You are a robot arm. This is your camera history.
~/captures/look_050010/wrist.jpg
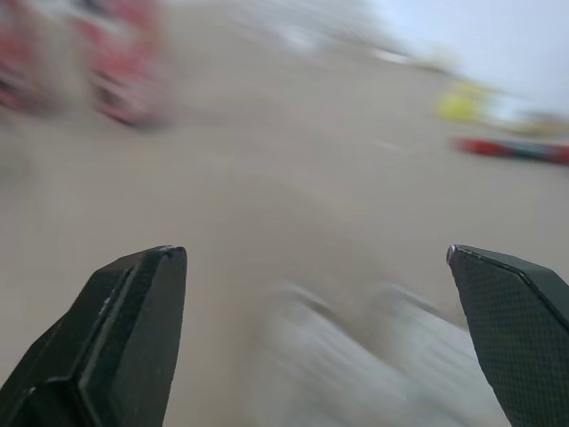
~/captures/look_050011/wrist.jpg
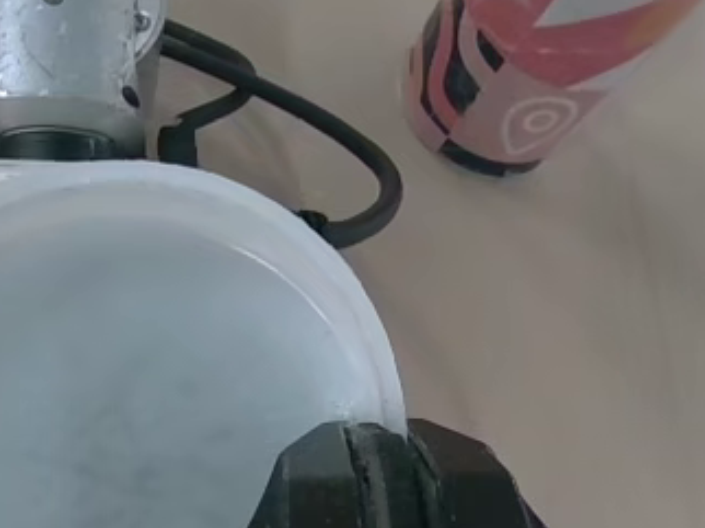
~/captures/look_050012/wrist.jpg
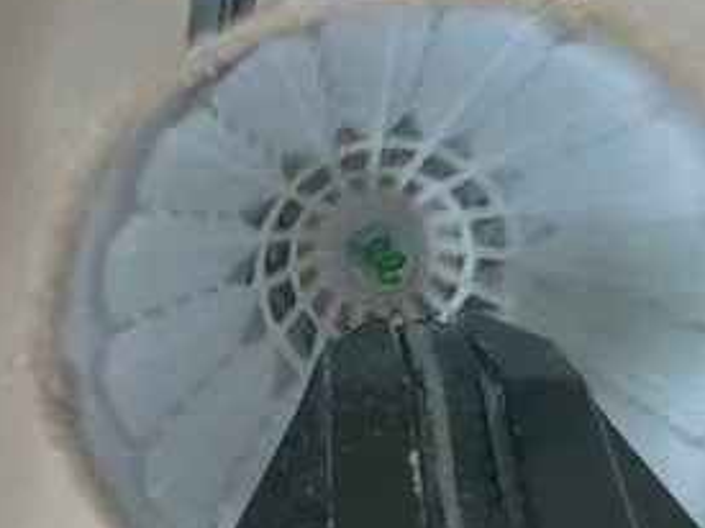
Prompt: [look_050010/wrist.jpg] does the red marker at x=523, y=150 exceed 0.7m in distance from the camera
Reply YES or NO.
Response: NO.

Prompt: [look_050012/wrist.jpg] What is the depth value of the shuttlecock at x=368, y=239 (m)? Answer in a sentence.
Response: Measured from the camera, the shuttlecock at x=368, y=239 is 0.130m away.

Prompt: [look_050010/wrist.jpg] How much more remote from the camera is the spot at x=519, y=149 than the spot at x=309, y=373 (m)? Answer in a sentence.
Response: The camera's distance to the spot at x=519, y=149 is greater than its distance to the spot at x=309, y=373 by 0.205m.

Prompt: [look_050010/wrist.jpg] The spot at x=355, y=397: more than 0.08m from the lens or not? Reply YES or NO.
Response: YES.

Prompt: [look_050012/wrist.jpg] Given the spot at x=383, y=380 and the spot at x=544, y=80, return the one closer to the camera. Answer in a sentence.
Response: Of the spot at x=383, y=380 and the spot at x=544, y=80, the camera is closer to the spot at x=383, y=380.

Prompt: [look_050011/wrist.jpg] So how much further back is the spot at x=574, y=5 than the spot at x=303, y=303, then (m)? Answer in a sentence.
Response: Relative to the camera, the spot at x=574, y=5 is deeper than the spot at x=303, y=303 by 0.152m.

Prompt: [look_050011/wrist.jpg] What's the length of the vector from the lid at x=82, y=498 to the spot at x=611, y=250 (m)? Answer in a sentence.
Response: Measured point to point, the lid at x=82, y=498 and the spot at x=611, y=250 are 0.259m apart.

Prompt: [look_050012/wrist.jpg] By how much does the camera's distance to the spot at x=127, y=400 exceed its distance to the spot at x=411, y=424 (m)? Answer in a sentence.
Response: From the camera, the spot at x=127, y=400 is more distant than the spot at x=411, y=424 by 0.041m.

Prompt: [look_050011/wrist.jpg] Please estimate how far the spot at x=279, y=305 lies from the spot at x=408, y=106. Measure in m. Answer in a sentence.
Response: Measured in 3D, the distance from the spot at x=279, y=305 to the spot at x=408, y=106 is 0.228m.

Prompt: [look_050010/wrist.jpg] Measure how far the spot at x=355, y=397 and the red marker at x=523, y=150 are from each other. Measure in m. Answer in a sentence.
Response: Taking depth into account, the spot at x=355, y=397 and the red marker at x=523, y=150 are 0.333m apart.

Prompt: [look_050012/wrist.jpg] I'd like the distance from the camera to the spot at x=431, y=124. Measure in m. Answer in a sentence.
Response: From where the picture was taken, the spot at x=431, y=124 is about 0.119m away.

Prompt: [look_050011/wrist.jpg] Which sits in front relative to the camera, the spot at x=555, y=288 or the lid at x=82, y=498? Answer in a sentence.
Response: Comparing the spot at x=555, y=288 with the lid at x=82, y=498, the nearer to the camera is the lid at x=82, y=498.

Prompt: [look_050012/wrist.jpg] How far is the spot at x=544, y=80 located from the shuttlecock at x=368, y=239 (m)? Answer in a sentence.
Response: The real-world distance between the spot at x=544, y=80 and the shuttlecock at x=368, y=239 is approximately 0.033m.

